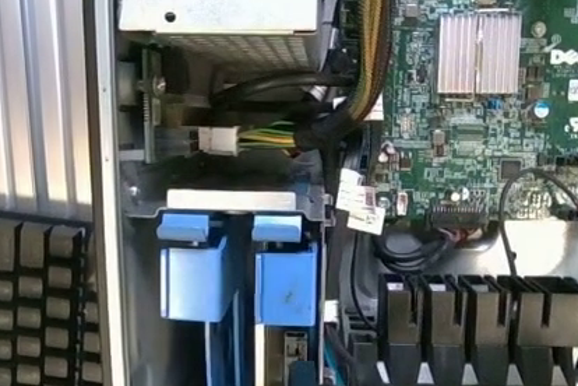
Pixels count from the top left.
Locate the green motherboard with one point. x=545, y=79
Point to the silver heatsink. x=478, y=51
